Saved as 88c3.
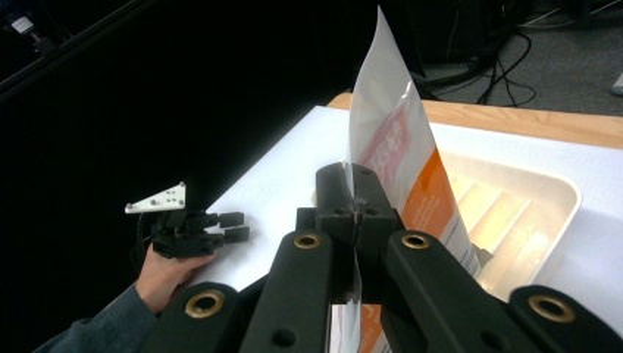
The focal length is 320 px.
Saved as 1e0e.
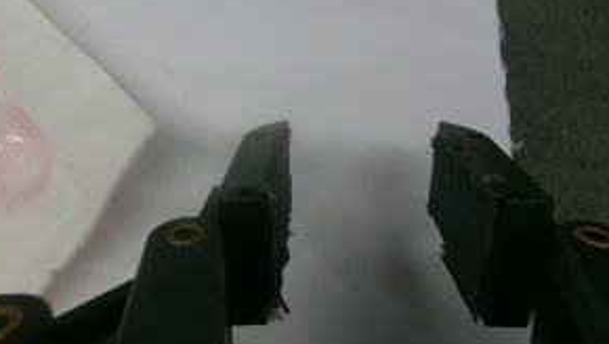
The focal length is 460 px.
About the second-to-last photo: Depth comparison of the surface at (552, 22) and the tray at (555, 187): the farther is the surface at (552, 22).
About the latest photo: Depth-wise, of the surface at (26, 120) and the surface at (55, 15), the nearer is the surface at (26, 120).
